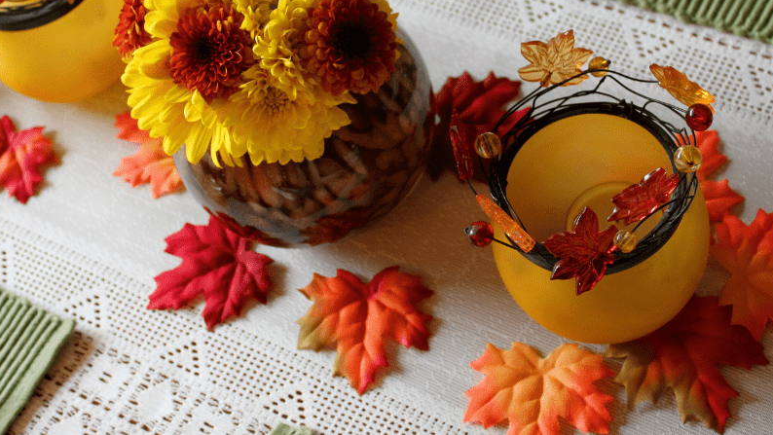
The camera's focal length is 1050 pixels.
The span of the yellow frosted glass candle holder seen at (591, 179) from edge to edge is 10 centimeters.
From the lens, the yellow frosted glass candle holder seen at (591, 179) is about 51 centimeters away.
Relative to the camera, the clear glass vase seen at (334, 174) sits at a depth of 49 centimeters.
